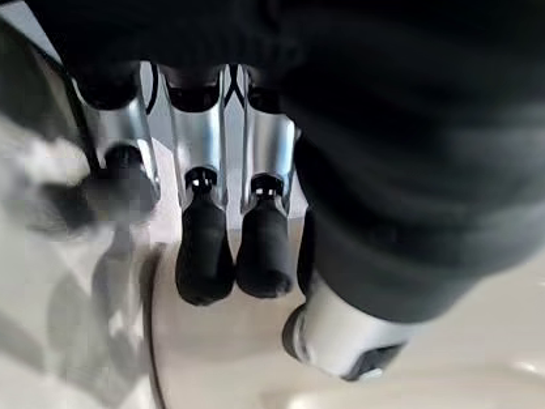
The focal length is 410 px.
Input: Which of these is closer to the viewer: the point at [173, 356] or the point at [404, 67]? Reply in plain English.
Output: That would be the point at [404, 67].
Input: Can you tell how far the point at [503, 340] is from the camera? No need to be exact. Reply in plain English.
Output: Somewhere near 146 millimetres.
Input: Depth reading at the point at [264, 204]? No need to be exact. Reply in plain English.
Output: Looks like 142 millimetres.
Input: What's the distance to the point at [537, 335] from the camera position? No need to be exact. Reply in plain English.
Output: Depth: 145 millimetres.
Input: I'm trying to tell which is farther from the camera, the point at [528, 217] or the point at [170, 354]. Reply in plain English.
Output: the point at [170, 354]
